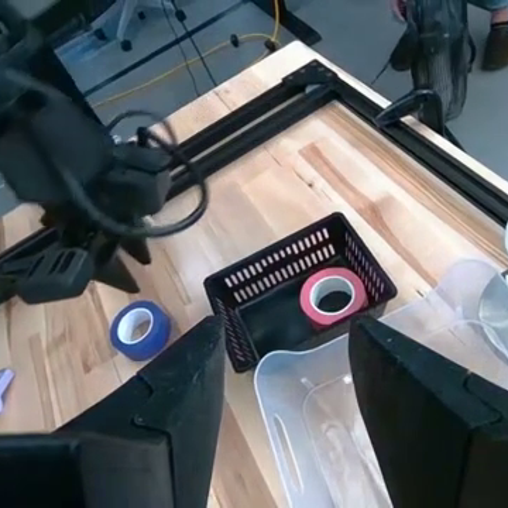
gripper pushed 600 millimeters where it points... still short of the blue roll? Answer: No.
Would you say the basket at 251,289 is less than 600 millimeters from the gripper's fingertips? Answer: Yes.
Camera view: the blue roll left or right of the gripper? Answer: Left.
Is the blue roll higher or lower than the gripper's aim point in the wrist camera, and by what distance? Report lengths in mm. Answer: 205 millimeters down.
